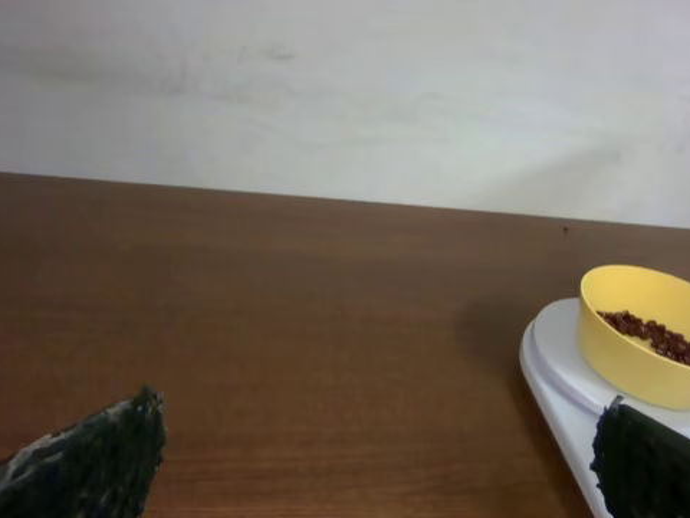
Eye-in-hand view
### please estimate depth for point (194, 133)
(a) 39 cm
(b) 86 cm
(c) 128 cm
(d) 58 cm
d

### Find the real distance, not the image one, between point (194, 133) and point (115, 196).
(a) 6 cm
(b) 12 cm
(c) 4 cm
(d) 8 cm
b

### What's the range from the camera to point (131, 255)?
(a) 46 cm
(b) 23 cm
a

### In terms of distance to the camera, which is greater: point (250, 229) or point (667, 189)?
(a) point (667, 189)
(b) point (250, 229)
a

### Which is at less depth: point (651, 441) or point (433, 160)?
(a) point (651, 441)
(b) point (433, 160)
a

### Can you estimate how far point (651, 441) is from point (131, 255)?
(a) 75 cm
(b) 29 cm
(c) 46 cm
c

